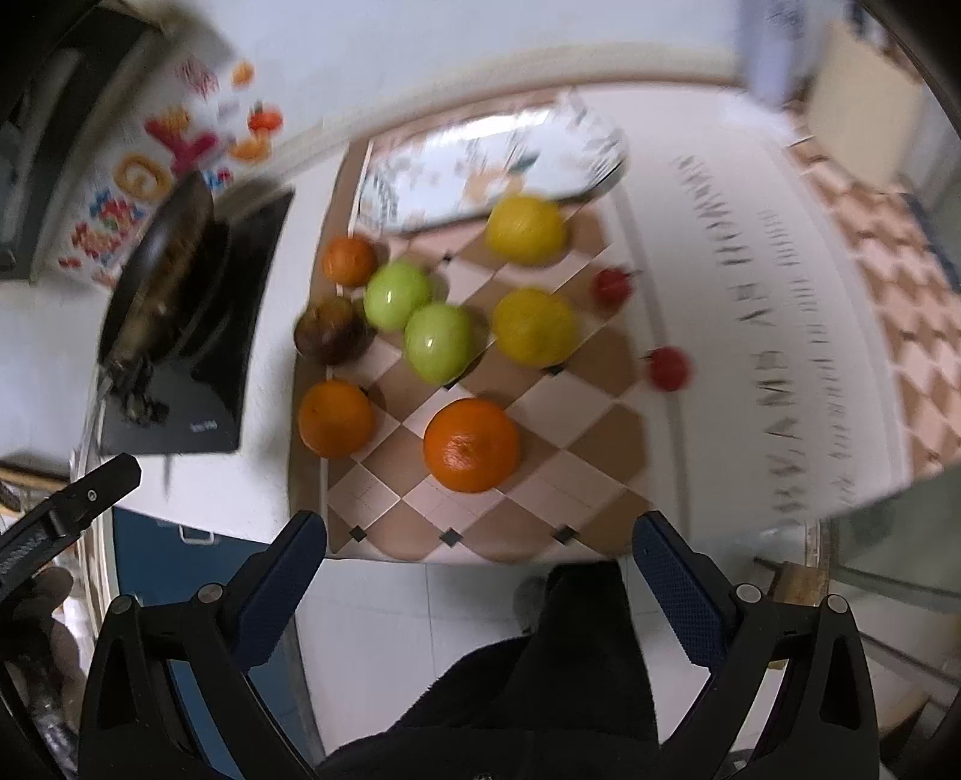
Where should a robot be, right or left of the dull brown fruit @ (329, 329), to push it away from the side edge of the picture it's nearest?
left
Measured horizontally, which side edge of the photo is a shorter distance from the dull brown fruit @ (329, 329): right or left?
left
